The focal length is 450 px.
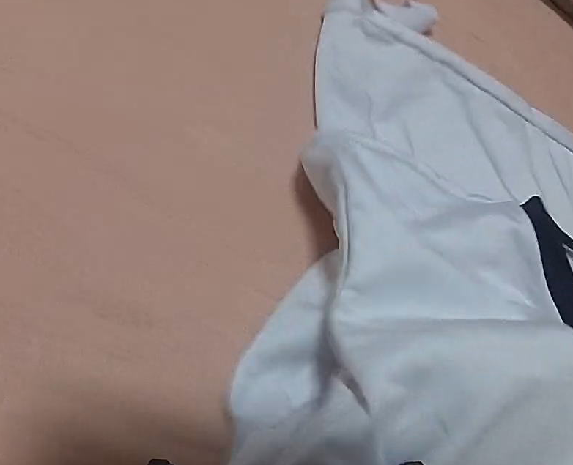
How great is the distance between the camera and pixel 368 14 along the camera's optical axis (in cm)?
26.3

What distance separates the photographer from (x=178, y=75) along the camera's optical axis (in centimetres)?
18.8

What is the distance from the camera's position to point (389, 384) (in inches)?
4.75

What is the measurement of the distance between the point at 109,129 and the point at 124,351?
8.7 centimetres

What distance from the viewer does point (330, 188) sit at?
16.1 cm

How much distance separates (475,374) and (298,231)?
0.08 meters

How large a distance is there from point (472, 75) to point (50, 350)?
27.7cm

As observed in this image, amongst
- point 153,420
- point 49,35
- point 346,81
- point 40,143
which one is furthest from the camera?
point 346,81

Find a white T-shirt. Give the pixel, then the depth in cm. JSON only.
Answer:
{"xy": [509, 364], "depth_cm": 13.1}

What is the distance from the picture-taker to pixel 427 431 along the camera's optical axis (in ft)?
0.39

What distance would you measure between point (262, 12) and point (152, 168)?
0.404 ft

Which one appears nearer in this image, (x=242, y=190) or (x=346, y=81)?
(x=242, y=190)

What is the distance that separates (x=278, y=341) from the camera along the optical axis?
14.5cm

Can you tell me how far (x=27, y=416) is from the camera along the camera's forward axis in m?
0.11

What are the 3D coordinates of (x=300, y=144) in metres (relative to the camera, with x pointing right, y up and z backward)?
(0.006, 0.038, -0.191)

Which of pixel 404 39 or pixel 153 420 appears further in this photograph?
pixel 404 39

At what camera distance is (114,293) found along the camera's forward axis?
0.14 m

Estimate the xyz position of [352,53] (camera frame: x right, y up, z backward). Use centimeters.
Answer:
(3.5, 10.0, -23.4)
